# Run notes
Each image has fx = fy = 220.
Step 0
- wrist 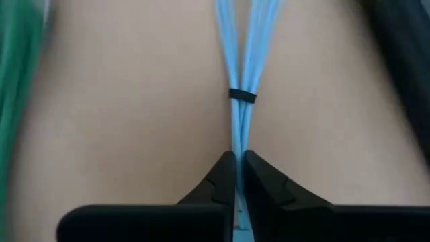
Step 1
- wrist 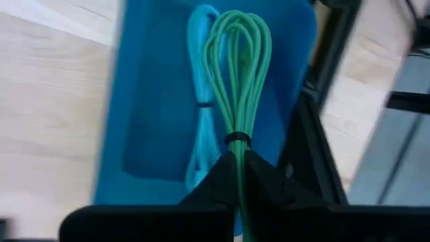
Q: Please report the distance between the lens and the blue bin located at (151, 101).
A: 20.4 centimetres
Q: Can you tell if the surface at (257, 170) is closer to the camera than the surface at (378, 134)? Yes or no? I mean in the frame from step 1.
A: Yes
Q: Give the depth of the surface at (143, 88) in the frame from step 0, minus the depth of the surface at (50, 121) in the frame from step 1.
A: -8.5 centimetres
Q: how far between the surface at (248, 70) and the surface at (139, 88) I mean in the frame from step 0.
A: 5.4 centimetres
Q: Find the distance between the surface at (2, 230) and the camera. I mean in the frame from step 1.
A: 20.0 centimetres
